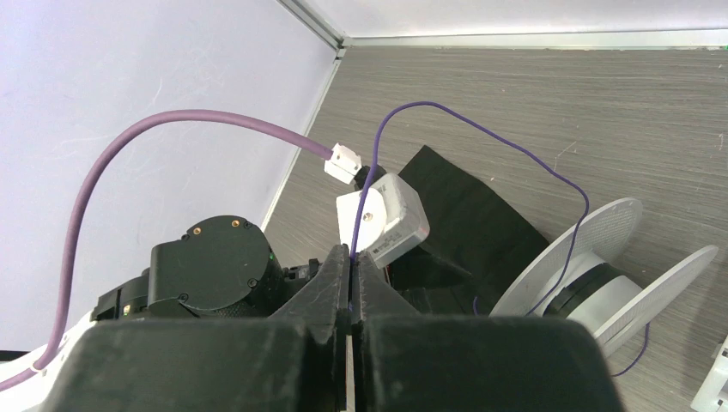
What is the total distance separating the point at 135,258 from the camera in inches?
30.65

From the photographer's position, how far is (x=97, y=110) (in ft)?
2.16

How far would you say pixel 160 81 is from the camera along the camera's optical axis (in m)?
0.71

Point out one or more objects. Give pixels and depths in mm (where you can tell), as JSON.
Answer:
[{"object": "thin purple cable", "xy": [481, 128]}, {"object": "white spool", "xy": [592, 249], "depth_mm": 337}]

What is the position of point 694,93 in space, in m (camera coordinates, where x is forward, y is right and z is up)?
(0.421, 0.384, 0.135)

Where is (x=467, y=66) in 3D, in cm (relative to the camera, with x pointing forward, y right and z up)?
(63.4, 18.5, 24.7)

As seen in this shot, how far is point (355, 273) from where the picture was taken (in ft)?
0.37

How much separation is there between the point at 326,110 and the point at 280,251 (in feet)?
1.10

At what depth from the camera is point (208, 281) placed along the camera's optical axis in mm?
199

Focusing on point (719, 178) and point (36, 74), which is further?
point (36, 74)

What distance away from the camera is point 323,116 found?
2.789ft

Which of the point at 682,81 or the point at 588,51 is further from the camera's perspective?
the point at 588,51

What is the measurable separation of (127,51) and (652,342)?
88.2 cm

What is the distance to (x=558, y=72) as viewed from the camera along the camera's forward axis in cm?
52.9

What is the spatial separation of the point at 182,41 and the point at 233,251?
0.67 metres

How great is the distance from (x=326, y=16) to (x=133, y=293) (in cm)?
77.6

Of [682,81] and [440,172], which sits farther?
[440,172]

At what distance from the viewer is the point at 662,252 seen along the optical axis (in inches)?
15.70
